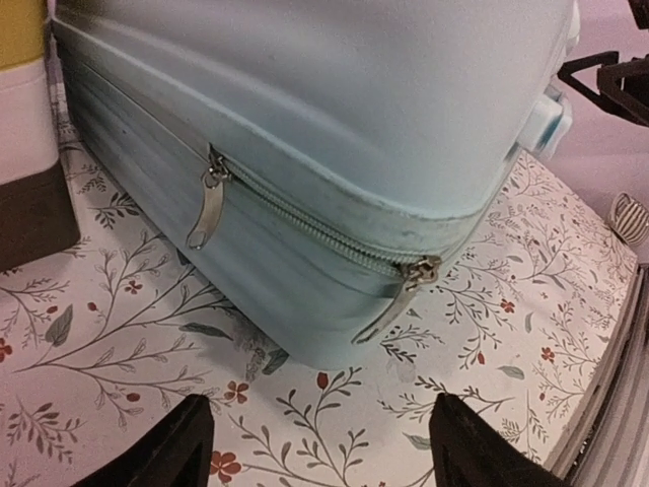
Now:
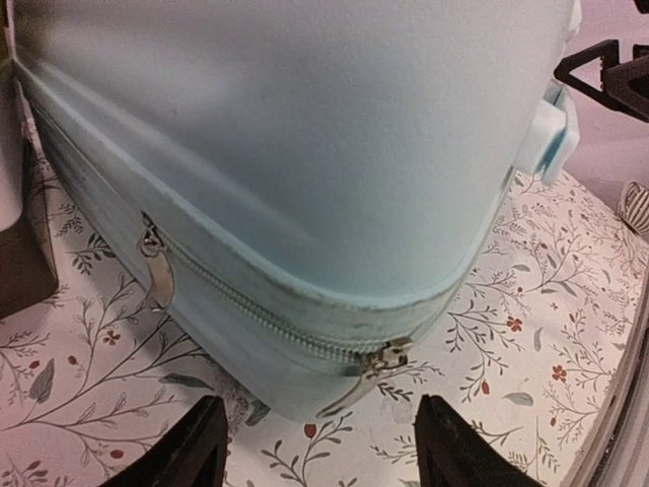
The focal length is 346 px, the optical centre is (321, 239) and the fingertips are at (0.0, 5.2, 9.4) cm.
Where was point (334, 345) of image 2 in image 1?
[382, 254]
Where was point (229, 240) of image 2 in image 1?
[305, 160]
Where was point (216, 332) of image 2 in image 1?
[249, 272]
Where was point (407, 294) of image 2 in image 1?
[444, 210]
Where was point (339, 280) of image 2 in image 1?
[396, 192]
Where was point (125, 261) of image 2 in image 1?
[153, 215]
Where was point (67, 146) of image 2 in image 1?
[117, 99]
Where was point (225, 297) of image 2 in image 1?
[287, 217]
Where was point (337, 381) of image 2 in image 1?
[372, 304]
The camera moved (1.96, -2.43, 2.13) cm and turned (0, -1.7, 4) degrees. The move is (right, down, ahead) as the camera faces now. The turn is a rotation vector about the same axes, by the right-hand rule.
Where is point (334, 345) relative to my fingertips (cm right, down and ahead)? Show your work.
Same point in image 1: (382, 254)
Lens distortion: small
Without the rotation = (382, 254) rotated by (0, 1.7, -4) degrees = (394, 249)
Parallax in y = 249 - 345 = -96 px
Pixels from centre = 249 - 239 = 10 px
Depth = (focal length · move down - pixels from centre · move ahead) / parallax = (346 · (-2.43) - 10 · 2.13) / (-96) = (-840.78 - 21.3) / (-96) = -862.08 / (-96) = 9.0 cm
Right of the camera = (x - centre x) · depth / focal length = (334 - 321) · 9.0 / 346 = 0.3 cm
Down from the camera = (y - centre y) · depth / focal length = (345 - 239) · 9.0 / 346 = 2.8 cm
From the fingertips = (right, down, depth) - fingertips = (0.3, 2.8, 9.0) - (0.0, 5.2, 9.4) = (0.3, -2.4, -0.4) cm
Would the fingertips close on that exact spot? no
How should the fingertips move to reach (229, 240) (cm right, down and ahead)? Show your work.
Same point in image 1: (305, 160)
Lens distortion: small
Without the rotation = (305, 160) rotated by (0, 1.7, -4) degrees = (310, 161)
Parallax in x = 310 - 229 = 81 px
Pixels from centre = 310 - 321 = -11 px
Depth = (focal length · move right - pixels from centre · move ahead) / parallax = (346 · 1.96 - (-11) · 2.13) / 81 = (678.16 - (-23.43)) / 81 = 701.59 / 81 = 8.7 cm
Right of the camera = (x - centre x) · depth / focal length = (229 - 321) · 8.7 / 346 = -2.3 cm
Down from the camera = (y - centre y) · depth / focal length = (240 - 239) · 8.7 / 346 = 0.0 cm
From the fingertips = (right, down, depth) - fingertips = (-2.3, 0.0, 8.7) - (0.0, 5.2, 9.4) = (-2.3, -5.2, -0.7) cm
Would the fingertips close on that exact spot? no
